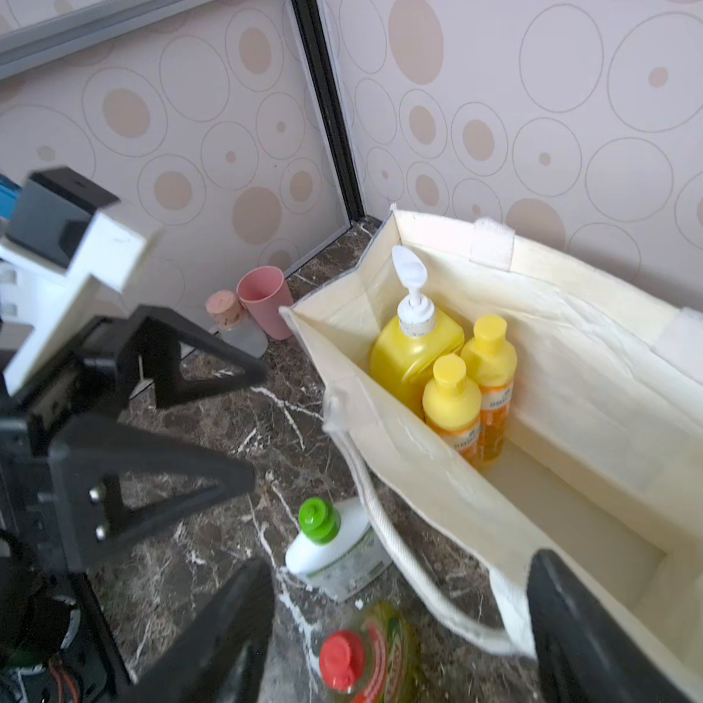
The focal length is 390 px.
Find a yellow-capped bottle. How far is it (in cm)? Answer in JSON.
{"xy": [450, 399], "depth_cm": 33.4}
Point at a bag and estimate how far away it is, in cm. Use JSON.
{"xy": [673, 457], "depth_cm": 33.0}
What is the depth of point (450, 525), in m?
0.24
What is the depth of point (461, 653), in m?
0.41
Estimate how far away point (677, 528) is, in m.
0.39
